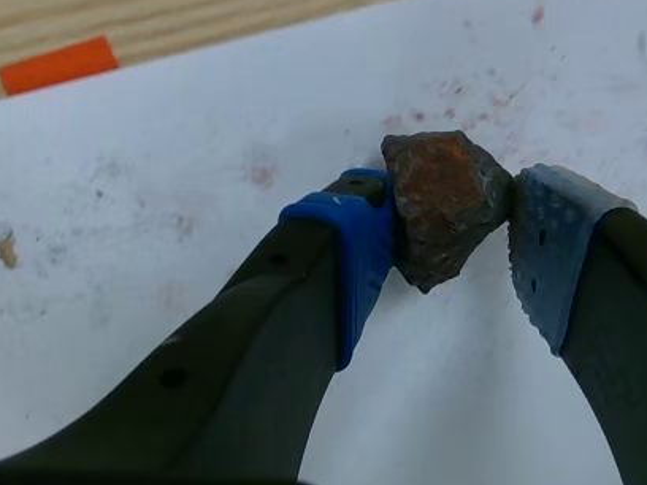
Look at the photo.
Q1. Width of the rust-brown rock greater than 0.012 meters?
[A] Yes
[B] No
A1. [A]

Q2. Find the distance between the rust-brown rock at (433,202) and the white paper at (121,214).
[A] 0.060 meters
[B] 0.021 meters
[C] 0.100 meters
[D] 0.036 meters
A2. [A]

